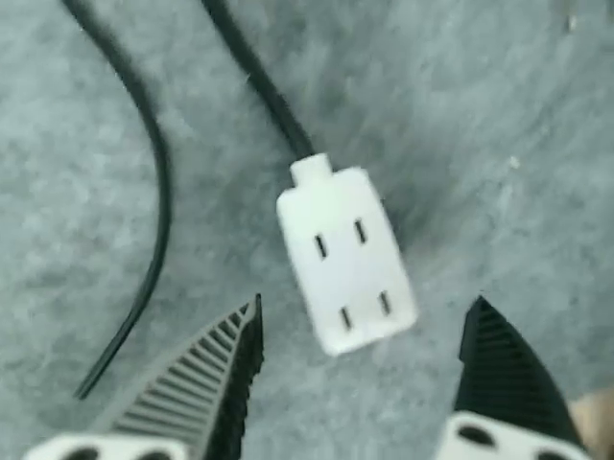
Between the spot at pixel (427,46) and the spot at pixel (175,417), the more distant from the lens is the spot at pixel (427,46).
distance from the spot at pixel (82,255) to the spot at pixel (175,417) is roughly 61 millimetres
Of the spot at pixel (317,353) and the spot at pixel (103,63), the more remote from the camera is the spot at pixel (317,353).
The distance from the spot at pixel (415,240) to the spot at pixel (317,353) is 45 millimetres.
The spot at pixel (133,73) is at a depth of 104 millimetres.
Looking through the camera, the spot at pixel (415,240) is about 122 millimetres away.
